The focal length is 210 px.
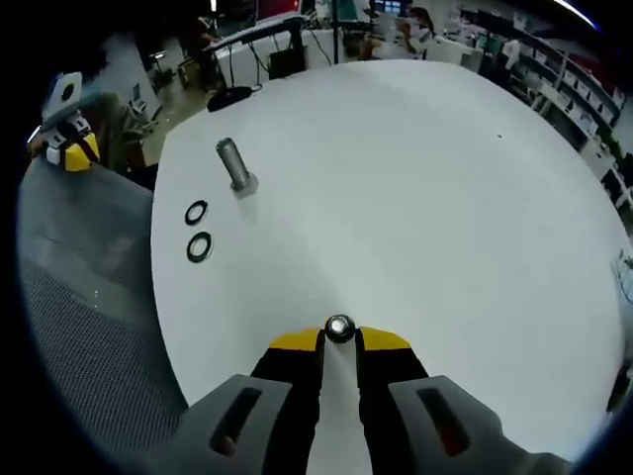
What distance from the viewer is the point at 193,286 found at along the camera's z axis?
170mm

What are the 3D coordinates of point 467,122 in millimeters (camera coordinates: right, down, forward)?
(262, -221, 297)

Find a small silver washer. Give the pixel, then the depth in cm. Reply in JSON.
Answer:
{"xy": [339, 328], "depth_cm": 12.8}

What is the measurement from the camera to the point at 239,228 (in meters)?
0.200

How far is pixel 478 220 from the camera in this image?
0.191 meters

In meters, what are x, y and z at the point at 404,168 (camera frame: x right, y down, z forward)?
(0.086, -0.081, 0.230)

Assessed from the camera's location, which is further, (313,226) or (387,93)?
(387,93)

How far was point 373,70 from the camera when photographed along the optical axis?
1.442 feet

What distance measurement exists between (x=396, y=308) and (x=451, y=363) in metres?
0.071

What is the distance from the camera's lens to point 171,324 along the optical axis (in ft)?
0.493

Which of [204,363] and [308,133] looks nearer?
[204,363]

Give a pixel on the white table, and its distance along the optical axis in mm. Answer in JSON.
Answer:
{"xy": [416, 179], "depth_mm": 221}

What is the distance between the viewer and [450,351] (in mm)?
132

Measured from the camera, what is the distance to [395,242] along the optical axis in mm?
183

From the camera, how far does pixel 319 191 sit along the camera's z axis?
0.217 metres

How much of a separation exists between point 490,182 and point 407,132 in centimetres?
14.1

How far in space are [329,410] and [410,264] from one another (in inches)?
5.46

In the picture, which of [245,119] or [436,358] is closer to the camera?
[436,358]

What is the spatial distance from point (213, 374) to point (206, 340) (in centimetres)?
3.2
